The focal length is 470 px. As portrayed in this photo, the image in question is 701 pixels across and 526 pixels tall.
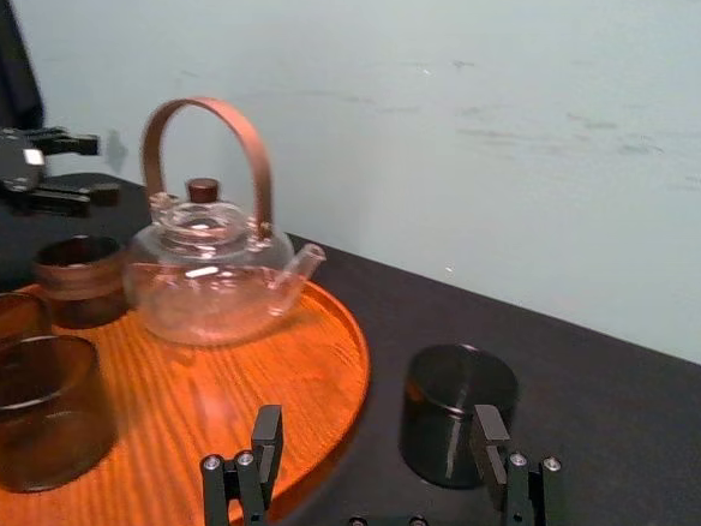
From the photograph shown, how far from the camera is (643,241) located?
15.82 inches

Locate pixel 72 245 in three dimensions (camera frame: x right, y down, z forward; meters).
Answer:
(-0.247, -0.015, 0.425)

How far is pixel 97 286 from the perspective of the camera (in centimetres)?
38.7

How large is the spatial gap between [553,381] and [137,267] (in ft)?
1.120

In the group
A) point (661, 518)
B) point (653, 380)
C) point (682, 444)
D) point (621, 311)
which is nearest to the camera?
point (661, 518)

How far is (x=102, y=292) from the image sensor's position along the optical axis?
391 millimetres

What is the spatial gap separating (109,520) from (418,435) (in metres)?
0.170

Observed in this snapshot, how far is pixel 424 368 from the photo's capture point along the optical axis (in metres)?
0.295

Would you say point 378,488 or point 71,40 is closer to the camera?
point 378,488

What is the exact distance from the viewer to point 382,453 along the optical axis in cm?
29.4

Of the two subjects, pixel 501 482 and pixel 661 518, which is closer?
pixel 501 482

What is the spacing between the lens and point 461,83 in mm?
454

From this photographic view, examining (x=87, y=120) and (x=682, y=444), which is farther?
(x=87, y=120)

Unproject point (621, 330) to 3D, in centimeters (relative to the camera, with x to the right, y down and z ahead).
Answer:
(25.5, 6.4, 43.4)

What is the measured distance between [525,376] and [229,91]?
506mm

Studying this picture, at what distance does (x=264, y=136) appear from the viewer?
61.9 cm

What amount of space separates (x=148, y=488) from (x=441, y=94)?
0.412 m

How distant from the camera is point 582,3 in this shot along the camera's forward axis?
379 mm

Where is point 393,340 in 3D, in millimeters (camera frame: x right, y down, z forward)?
(37, 68, 411)

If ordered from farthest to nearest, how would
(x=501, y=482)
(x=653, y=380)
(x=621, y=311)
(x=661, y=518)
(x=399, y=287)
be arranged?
1. (x=399, y=287)
2. (x=621, y=311)
3. (x=653, y=380)
4. (x=661, y=518)
5. (x=501, y=482)

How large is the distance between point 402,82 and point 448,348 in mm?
305

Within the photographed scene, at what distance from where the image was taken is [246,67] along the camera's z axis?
0.602 m

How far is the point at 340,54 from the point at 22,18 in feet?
2.343
